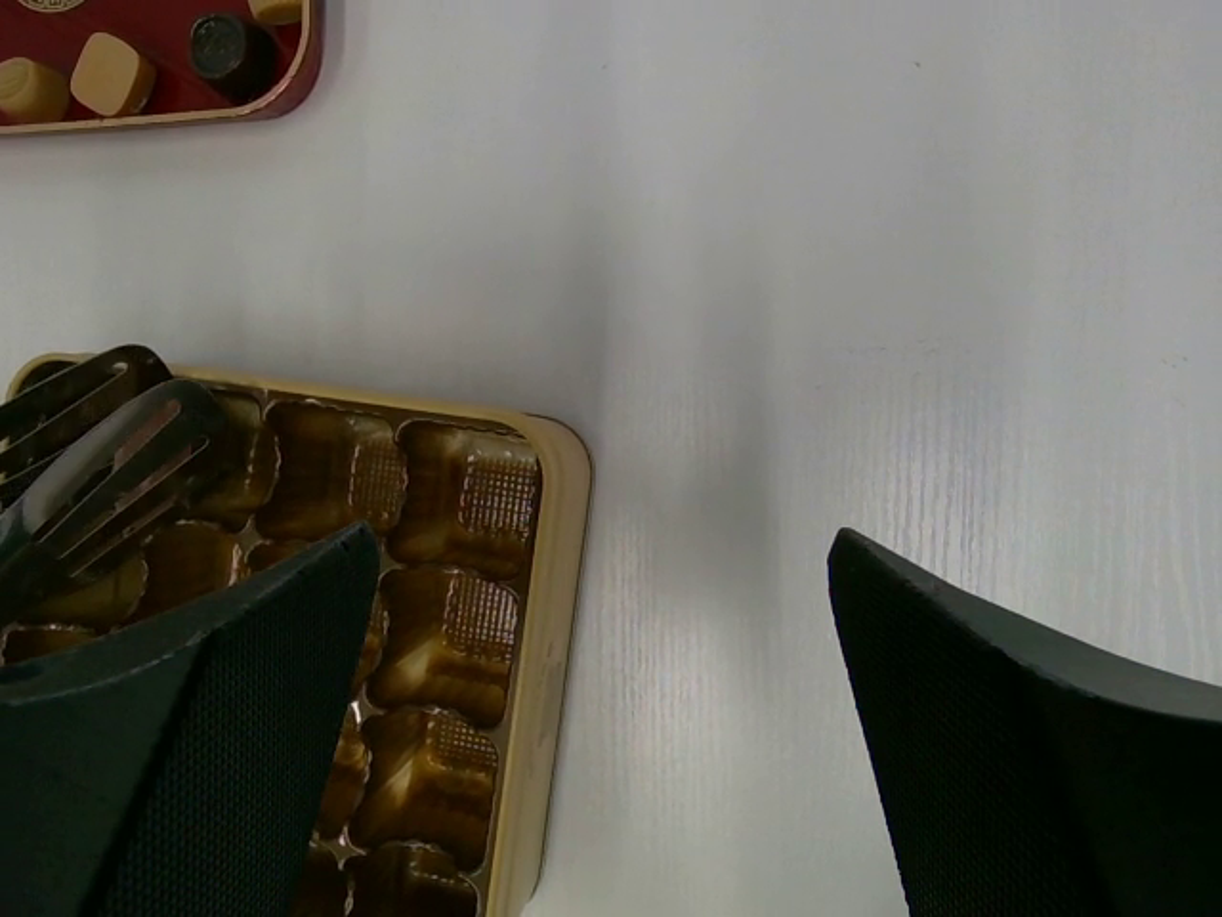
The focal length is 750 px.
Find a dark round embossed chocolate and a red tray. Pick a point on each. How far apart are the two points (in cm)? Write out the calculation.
Dark round embossed chocolate: at (231, 48), depth ≈ 26.0 cm
Red tray: at (176, 104), depth ≈ 27.9 cm
Gap across the image ≈ 3.2 cm
Depth gap = 27.9 − 26.0 = 1.9 cm
Total distance = √(gap across the image² + depth gap²) = √(3.2² + 1.9²) = 3.7 cm
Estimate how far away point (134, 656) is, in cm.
8.2
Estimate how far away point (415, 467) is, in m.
0.226
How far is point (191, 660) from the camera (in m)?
0.084
